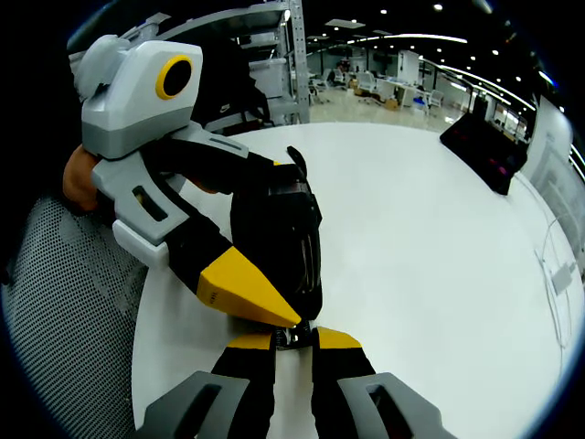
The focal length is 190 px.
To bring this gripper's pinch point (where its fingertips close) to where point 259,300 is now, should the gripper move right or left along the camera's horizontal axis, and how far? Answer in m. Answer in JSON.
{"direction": "left", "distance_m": 0.020}

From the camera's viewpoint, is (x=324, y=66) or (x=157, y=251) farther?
(x=324, y=66)

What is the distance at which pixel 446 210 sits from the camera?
0.18 meters

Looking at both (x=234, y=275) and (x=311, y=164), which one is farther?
(x=311, y=164)

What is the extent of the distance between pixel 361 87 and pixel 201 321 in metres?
4.65

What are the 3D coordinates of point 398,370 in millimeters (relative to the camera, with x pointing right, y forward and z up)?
(73, 96, -98)

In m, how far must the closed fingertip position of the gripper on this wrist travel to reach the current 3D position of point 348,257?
0.07

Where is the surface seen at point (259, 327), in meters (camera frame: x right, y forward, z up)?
(-0.027, 0.132, -0.073)

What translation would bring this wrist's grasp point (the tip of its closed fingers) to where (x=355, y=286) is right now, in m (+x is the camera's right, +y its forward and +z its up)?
(0.044, 0.019, 0.018)

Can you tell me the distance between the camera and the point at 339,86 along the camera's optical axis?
151.78 inches

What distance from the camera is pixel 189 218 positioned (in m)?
0.09

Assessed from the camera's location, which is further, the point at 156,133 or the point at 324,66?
the point at 324,66

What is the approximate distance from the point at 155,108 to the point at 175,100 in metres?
0.02

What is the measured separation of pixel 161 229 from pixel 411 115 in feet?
12.84

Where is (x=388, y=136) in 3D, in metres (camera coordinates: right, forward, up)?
(0.197, 0.337, 0.200)

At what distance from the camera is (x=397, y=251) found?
6.27 inches

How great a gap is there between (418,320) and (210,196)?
0.29 meters

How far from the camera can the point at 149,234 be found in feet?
0.23

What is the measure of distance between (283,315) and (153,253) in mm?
68

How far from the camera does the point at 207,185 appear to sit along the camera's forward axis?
0.15 m

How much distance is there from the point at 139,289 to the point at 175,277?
0.07 metres

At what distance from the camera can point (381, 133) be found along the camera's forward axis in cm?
35.4

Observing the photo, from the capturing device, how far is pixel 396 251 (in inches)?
6.26

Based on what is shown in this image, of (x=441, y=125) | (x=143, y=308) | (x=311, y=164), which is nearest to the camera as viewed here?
(x=143, y=308)

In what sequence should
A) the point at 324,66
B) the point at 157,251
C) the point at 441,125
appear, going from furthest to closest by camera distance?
the point at 324,66
the point at 441,125
the point at 157,251

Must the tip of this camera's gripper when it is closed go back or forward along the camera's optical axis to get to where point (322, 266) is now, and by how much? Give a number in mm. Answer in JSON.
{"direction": "forward", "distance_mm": 35}

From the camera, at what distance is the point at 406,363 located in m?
0.10
